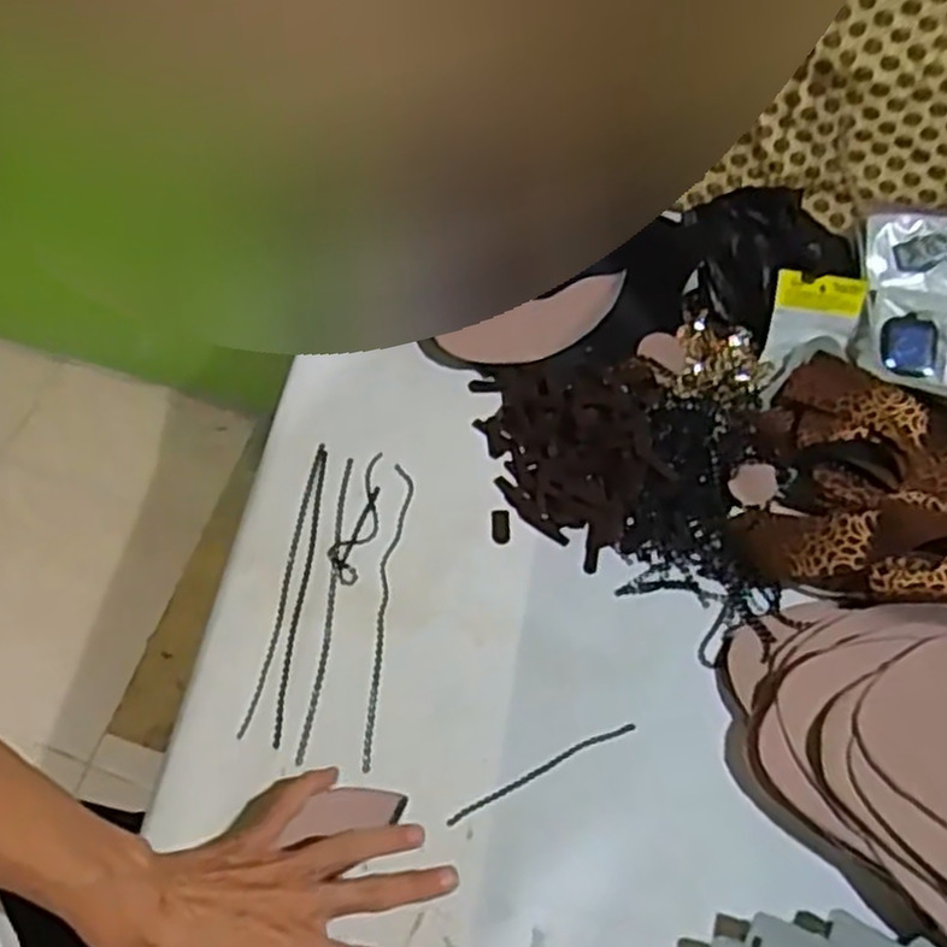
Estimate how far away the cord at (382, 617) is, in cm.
63.9
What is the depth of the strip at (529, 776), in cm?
58.5
